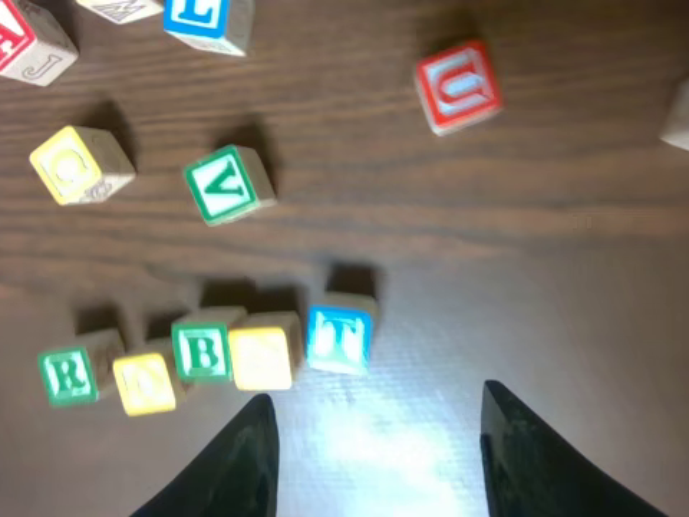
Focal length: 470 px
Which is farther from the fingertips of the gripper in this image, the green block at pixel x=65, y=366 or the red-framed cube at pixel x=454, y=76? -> the green block
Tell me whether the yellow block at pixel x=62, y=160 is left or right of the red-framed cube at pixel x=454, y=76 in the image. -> left
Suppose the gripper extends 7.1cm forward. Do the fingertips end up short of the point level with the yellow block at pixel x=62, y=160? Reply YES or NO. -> YES
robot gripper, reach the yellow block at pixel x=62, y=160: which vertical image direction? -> up
